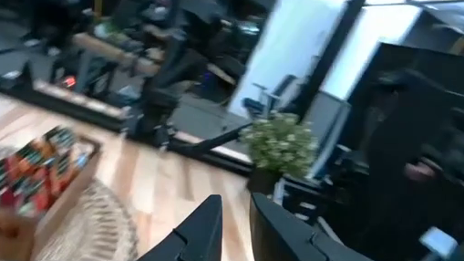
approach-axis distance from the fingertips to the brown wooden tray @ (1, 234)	7 inches
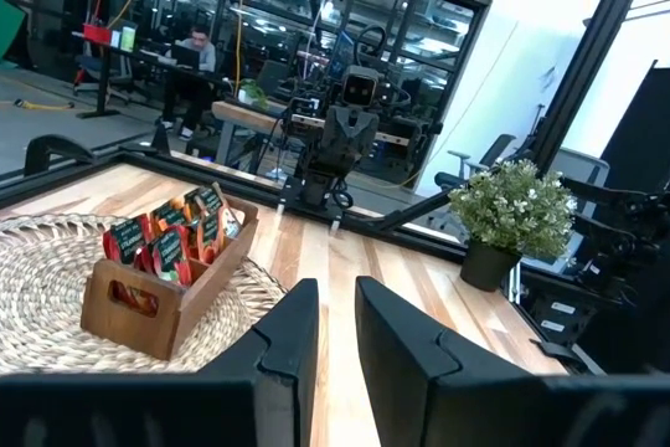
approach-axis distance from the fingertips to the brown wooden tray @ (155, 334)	7 inches
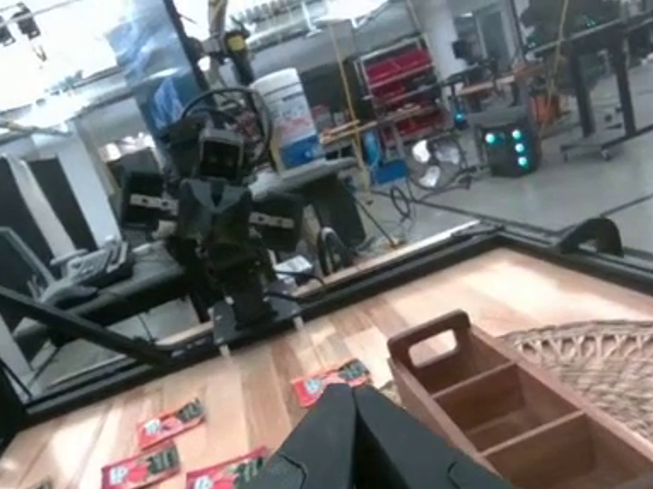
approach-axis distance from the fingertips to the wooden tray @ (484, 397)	9 inches
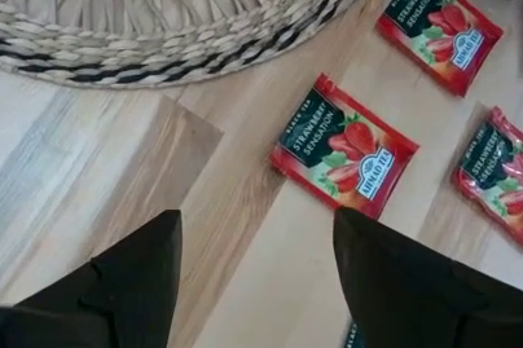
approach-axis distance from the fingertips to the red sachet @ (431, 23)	7 inches
